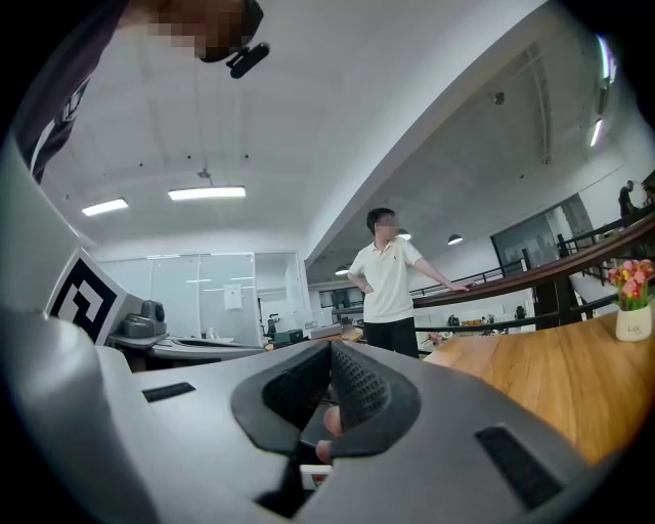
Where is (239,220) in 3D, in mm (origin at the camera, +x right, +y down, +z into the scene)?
(-2207, -1030, 3466)

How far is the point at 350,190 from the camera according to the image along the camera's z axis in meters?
1.765

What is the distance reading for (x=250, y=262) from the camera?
322.3 centimetres

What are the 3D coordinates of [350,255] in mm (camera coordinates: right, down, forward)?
(917, -279, 6466)

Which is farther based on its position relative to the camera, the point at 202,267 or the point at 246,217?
the point at 246,217

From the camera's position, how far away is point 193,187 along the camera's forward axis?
185.1 centimetres

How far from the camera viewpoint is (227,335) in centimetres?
258.8

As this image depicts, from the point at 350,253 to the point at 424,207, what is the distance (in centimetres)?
333.3

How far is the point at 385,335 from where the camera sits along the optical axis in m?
1.082

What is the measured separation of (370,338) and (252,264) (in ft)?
9.724

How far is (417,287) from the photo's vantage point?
19.459 ft

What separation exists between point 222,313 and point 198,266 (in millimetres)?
1164

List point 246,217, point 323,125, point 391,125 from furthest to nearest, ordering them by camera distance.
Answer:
point 246,217 → point 323,125 → point 391,125

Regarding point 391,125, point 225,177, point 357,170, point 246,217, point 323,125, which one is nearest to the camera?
point 391,125

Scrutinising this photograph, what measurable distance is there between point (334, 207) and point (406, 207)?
10.399ft

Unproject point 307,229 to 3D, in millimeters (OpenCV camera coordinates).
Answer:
(-496, -752, 3537)

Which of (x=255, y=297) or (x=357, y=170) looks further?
(x=255, y=297)

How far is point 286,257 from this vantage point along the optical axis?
3793 mm

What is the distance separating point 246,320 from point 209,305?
2.731 ft

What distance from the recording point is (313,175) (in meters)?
2.981

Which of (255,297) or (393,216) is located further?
(255,297)

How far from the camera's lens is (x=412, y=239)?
6.209m

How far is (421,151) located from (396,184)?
993mm
